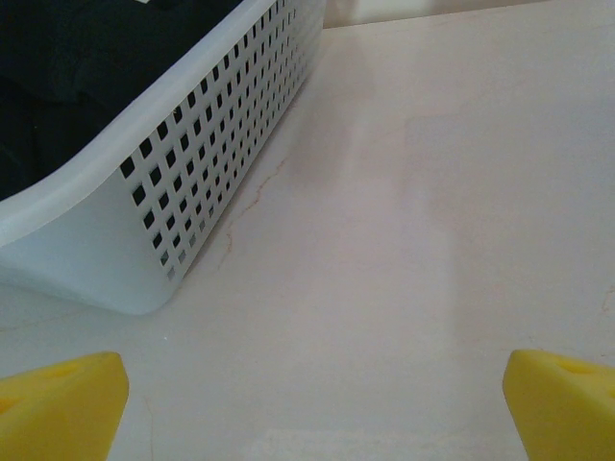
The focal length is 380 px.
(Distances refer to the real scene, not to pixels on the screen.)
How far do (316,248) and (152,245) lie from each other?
0.276 ft

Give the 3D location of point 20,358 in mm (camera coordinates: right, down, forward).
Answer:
(-141, 63, 183)

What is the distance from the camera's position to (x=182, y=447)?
0.146 meters

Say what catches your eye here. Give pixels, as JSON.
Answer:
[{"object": "basket wall", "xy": [192, 144]}]

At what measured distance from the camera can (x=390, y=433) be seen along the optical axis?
139 mm

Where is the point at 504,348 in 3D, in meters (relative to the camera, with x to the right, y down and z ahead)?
(0.080, 0.048, 0.153)

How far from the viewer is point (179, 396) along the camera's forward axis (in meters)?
0.160

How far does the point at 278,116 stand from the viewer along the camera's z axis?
272 millimetres

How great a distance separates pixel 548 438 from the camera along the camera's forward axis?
78mm

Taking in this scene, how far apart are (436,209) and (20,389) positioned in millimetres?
190

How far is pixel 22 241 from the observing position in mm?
101

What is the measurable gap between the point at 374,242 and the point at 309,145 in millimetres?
97

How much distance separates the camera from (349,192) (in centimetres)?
22.6

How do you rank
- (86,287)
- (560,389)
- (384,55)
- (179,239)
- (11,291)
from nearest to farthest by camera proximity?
1. (560,389)
2. (86,287)
3. (179,239)
4. (11,291)
5. (384,55)

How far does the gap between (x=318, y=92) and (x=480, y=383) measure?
0.245 metres

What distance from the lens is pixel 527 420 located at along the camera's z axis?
0.281 ft

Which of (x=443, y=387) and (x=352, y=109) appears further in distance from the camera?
(x=352, y=109)

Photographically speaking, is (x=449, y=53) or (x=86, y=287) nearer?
(x=86, y=287)
